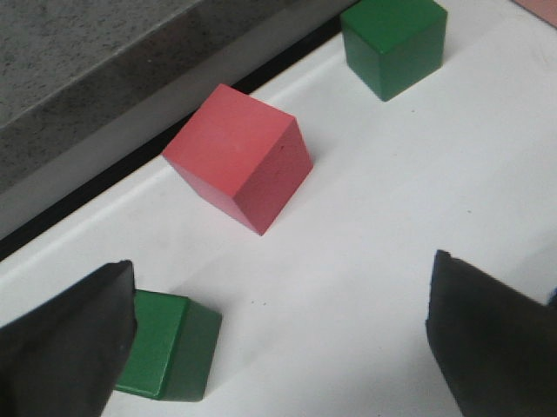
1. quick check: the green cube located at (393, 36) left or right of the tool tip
right
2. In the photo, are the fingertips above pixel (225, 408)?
yes
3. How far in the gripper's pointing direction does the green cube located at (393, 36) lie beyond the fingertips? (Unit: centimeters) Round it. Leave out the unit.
18
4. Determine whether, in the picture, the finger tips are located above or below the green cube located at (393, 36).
below
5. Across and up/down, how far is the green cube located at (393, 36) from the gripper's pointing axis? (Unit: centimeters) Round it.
7 to the right, then 7 up
